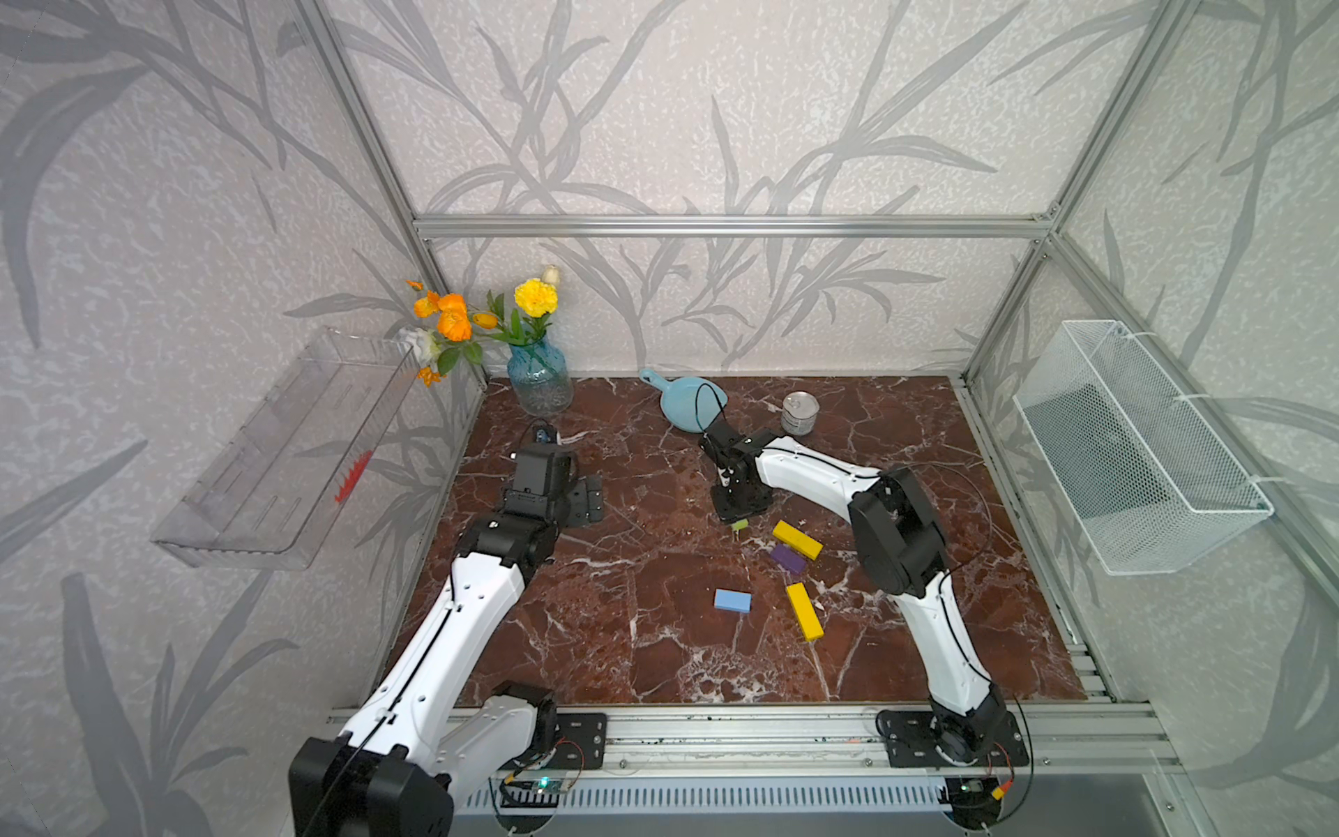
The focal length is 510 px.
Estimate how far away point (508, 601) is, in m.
0.522
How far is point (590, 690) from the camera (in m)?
0.800
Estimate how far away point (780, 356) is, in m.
1.242
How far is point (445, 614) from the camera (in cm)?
47.2
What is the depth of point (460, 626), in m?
0.467
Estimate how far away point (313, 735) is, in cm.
75.3
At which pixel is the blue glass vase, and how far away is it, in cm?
(540, 376), 107.3 cm
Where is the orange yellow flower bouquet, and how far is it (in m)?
(459, 333), 0.809 m
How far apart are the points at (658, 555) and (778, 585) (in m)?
0.223
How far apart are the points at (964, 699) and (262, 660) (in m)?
0.896
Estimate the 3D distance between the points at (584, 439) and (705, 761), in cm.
64.0
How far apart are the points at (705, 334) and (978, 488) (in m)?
0.664
